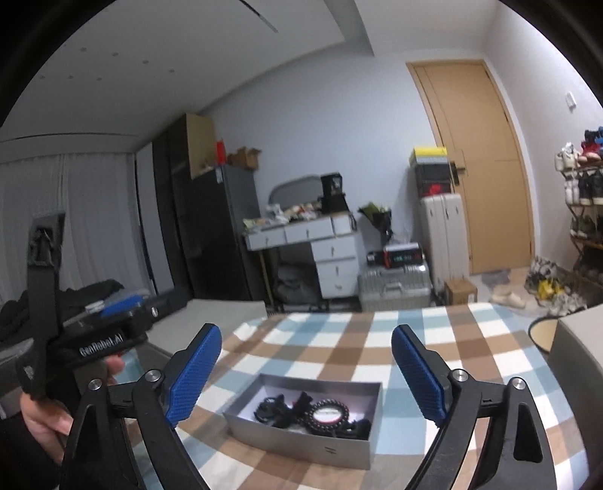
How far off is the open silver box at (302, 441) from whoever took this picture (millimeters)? 190 mm
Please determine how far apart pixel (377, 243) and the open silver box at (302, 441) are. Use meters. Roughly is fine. 1.92 m
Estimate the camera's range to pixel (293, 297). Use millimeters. 2004 mm
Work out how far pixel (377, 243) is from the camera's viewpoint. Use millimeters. 1973 mm
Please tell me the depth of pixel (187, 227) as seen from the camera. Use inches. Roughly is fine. 91 in
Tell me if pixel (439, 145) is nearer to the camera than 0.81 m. No
